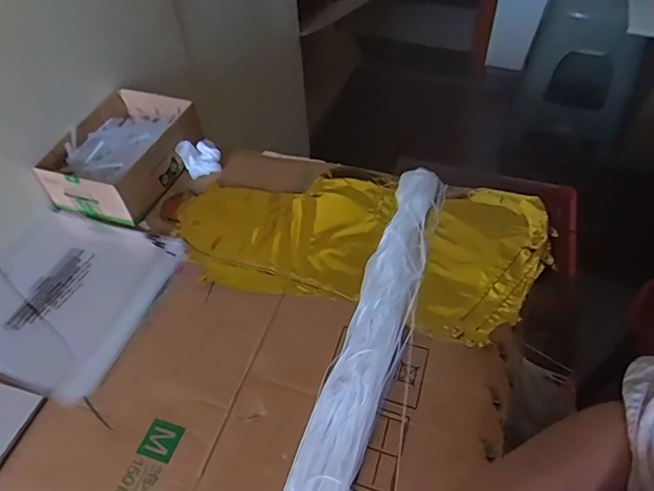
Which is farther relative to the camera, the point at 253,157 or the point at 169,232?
the point at 253,157

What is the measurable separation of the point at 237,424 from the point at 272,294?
0.480ft

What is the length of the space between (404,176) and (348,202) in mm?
85

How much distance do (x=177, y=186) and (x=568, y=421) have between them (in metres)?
0.540

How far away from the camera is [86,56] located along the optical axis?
31.22 inches

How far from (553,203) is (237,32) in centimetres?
94.3

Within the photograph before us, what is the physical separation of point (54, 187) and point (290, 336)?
14.32 inches

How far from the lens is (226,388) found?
49.5 cm

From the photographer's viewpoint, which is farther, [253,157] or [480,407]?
[253,157]

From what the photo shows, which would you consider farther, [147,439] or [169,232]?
[169,232]

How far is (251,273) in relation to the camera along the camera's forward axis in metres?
0.578

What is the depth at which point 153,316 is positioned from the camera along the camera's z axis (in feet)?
1.824

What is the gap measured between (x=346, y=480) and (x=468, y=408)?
139 millimetres

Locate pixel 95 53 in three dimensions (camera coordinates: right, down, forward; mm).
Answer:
(-364, -302, 796)

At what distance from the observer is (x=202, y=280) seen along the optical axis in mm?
575

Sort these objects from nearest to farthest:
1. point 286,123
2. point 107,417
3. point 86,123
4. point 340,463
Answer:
point 340,463, point 107,417, point 86,123, point 286,123

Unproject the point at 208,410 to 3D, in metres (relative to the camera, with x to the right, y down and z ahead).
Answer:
(-0.113, 0.156, 0.481)

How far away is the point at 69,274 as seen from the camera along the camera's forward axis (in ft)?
1.974

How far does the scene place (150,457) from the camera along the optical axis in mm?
455

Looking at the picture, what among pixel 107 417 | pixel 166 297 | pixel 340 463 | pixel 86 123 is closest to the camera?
pixel 340 463

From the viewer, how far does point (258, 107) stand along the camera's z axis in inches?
49.04

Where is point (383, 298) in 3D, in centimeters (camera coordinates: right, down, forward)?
(5.9, 5.5, 52.8)

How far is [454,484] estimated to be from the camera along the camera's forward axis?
438mm
